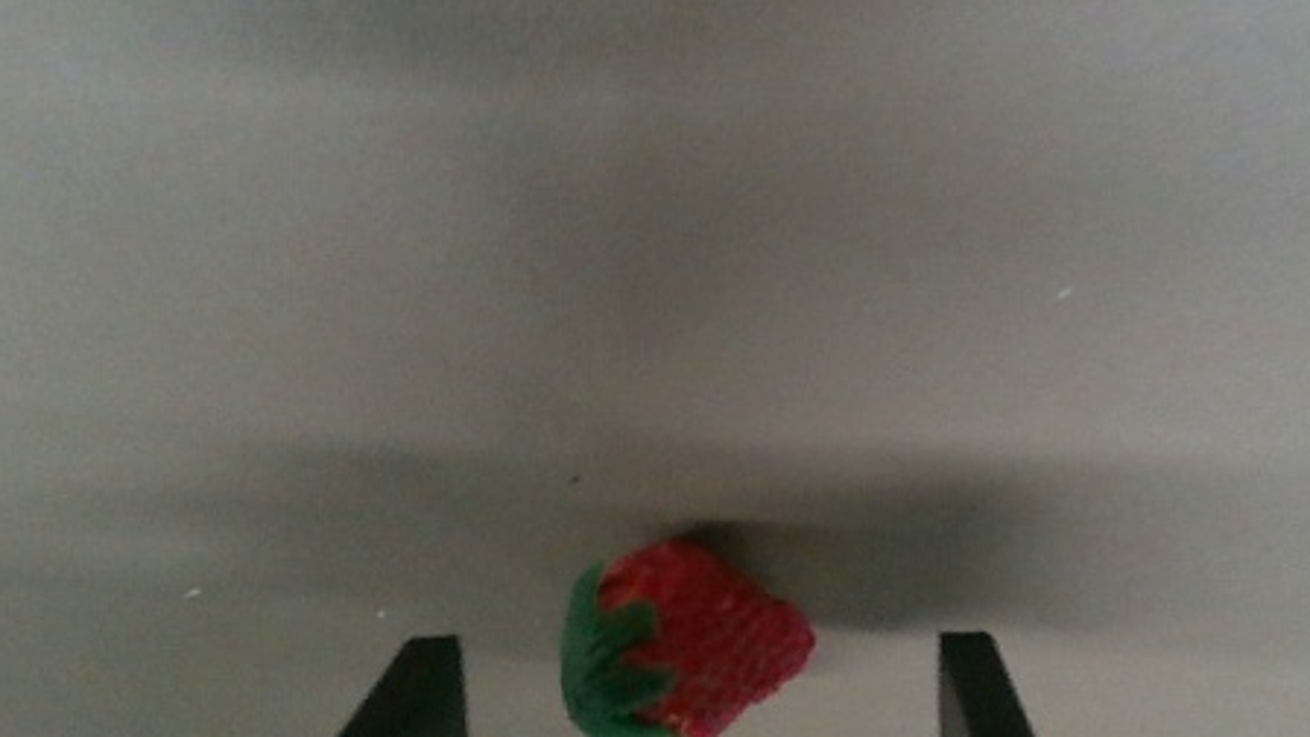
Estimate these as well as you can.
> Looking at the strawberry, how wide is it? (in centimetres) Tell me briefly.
Maybe 3.2 centimeters.
